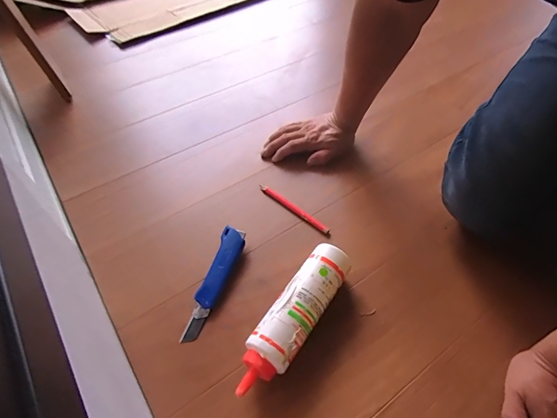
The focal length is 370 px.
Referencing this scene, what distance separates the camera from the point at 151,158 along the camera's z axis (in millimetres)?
708

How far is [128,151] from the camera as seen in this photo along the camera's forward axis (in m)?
0.716

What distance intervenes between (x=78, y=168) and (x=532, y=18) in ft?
3.572

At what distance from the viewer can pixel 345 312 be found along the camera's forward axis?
1.613 ft

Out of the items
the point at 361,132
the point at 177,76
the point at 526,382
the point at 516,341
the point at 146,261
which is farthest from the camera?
the point at 177,76

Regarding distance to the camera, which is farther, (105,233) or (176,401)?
(105,233)

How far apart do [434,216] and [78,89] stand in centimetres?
82.4

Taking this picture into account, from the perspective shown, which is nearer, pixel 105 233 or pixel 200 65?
pixel 105 233

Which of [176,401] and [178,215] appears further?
[178,215]

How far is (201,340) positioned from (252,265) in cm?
12.4

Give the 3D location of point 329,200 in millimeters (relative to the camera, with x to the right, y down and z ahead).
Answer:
(87, -14, 621)

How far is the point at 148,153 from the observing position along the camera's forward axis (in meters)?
0.711

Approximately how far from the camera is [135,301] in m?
0.518

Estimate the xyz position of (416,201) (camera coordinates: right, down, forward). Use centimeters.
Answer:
(23.7, -1.3, 61.9)

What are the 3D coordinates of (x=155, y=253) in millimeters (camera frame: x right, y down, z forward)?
(-186, 67, 570)

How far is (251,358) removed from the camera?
42.0 centimetres

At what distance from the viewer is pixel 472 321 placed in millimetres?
473

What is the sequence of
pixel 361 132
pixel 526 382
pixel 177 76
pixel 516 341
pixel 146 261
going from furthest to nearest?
pixel 177 76, pixel 361 132, pixel 146 261, pixel 516 341, pixel 526 382

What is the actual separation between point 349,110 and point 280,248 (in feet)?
0.841

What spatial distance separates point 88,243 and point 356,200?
0.437 metres

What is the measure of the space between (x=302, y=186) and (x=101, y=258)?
33.7cm

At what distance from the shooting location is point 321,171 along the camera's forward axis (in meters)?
0.659

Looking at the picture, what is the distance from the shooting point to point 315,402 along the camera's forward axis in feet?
1.405
